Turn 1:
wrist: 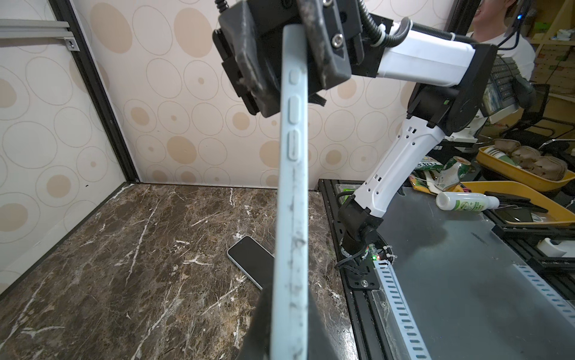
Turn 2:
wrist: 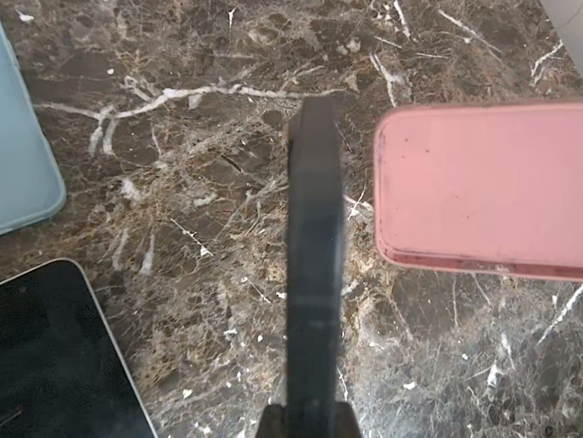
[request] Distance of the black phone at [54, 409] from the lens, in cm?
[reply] 21.1
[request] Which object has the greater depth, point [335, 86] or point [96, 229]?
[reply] point [335, 86]
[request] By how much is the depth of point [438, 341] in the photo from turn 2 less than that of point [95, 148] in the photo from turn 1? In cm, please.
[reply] 32.9
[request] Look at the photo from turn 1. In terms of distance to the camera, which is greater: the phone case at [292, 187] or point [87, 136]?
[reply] point [87, 136]
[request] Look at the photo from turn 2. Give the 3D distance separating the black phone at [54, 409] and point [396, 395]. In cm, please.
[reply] 21.2
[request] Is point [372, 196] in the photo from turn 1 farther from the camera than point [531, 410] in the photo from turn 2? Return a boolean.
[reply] True
